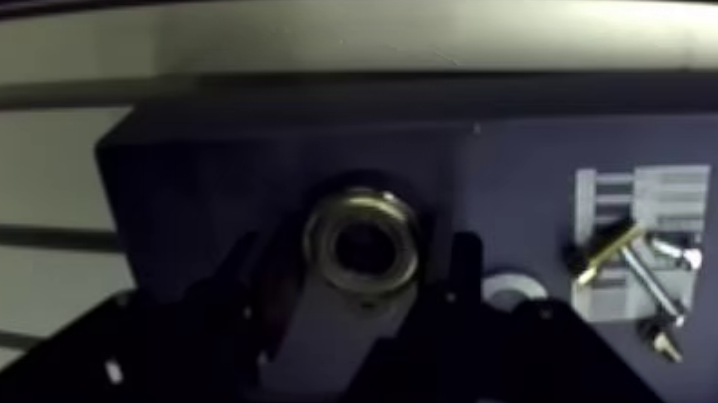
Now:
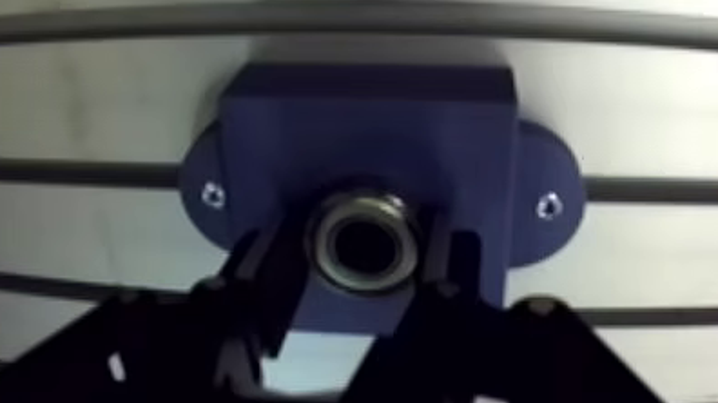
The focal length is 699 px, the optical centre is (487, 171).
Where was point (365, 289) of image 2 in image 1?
moved
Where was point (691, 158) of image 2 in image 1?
out of view
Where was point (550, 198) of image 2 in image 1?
out of view
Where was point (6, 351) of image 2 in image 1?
out of view
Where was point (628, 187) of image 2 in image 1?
out of view
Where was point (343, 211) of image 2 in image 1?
moved
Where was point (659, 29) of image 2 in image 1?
out of view
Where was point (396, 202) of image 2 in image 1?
moved
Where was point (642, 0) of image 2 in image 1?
out of view
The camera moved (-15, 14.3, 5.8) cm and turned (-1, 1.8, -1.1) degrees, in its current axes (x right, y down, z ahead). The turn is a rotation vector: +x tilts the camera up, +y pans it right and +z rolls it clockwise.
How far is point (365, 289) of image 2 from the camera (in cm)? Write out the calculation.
Match in image 1: it moved, so can't triangulate
Depth ≈ 17.7 cm
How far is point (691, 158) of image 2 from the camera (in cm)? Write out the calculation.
Match in image 1: out of view, so can't triangulate
Depth ≈ 20.1 cm
